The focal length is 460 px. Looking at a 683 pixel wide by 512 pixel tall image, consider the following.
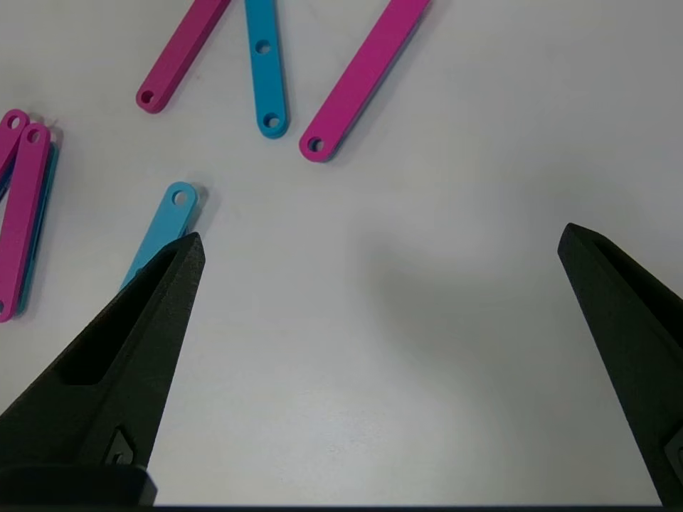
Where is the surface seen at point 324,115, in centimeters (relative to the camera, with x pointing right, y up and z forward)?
(-1.0, 8.0, 26.6)

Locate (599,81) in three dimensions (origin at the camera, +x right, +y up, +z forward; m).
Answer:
(0.143, 0.097, 0.254)

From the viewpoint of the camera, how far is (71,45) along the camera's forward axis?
0.32m

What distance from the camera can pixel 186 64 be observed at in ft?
0.98

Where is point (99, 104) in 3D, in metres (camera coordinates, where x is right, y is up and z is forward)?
(-0.162, 0.101, 0.311)

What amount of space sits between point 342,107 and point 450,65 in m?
0.07

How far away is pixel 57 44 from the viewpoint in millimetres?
326

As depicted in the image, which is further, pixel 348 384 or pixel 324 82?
pixel 324 82

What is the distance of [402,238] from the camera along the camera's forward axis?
0.845 feet

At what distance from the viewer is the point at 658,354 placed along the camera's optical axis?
0.276 ft

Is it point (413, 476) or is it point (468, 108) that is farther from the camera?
point (468, 108)

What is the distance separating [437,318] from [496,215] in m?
0.07

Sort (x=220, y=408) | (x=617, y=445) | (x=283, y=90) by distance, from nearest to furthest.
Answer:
(x=617, y=445) < (x=220, y=408) < (x=283, y=90)

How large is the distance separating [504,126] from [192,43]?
0.657 ft

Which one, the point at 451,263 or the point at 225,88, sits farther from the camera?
the point at 225,88

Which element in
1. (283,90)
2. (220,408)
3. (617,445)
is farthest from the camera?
(283,90)

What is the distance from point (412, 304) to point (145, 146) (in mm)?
196

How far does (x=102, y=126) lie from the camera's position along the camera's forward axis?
1.007ft

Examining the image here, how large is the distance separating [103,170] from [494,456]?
28.7 centimetres

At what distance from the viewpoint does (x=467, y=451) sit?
230mm

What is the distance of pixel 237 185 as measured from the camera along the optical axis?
282mm

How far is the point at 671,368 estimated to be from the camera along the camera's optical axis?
81 mm

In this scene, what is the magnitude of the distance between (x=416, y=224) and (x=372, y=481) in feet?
0.45
